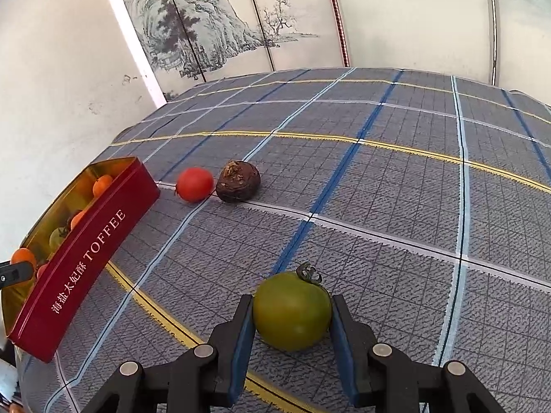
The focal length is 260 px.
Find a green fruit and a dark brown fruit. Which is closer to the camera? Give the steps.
Green fruit: pixel (292, 307), depth: about 9.9 cm
Dark brown fruit: pixel (239, 180), depth: about 19.5 cm
Comparison: 9.9 < 19.5
Closer to the camera: green fruit
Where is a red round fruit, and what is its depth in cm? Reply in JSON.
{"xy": [195, 184], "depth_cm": 20.7}
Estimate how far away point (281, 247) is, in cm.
16.5
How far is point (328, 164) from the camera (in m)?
0.215
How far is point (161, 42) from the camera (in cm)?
109.7
